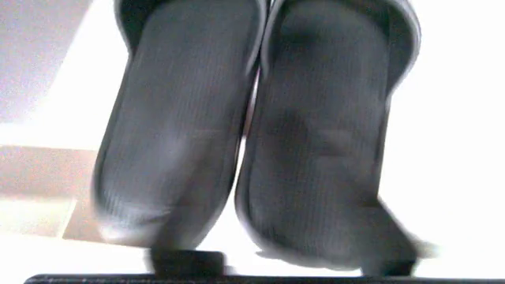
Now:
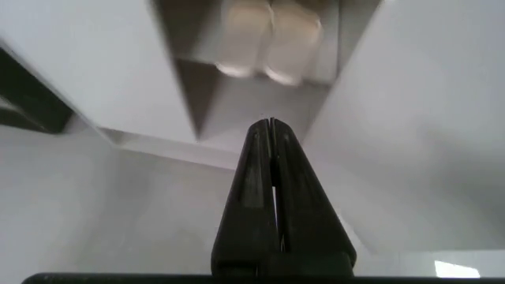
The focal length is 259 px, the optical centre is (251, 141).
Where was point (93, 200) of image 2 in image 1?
out of view
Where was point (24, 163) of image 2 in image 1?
out of view
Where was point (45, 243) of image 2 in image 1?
out of view
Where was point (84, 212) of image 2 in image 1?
out of view
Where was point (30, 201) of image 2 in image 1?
out of view
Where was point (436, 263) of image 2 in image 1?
out of view
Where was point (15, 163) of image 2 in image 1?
out of view
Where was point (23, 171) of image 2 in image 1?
out of view
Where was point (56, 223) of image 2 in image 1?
out of view
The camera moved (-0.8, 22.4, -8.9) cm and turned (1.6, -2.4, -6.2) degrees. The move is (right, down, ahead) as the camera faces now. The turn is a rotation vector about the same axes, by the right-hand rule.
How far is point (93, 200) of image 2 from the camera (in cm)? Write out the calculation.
In image 1: out of view, so can't triangulate
Depth by eye: about 79.2 cm
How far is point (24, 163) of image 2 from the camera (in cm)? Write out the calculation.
In image 1: out of view, so can't triangulate
Depth by eye: about 84.7 cm
